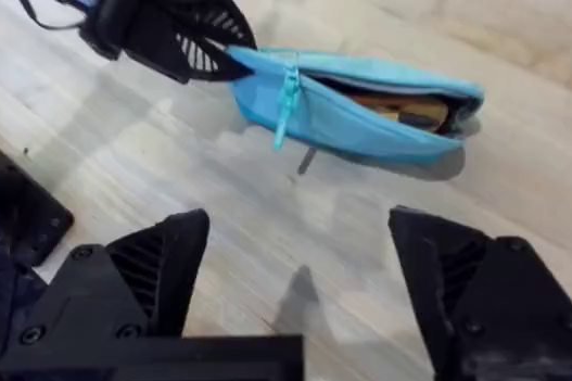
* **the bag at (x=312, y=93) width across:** 8 centimetres
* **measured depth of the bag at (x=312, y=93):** 33 centimetres
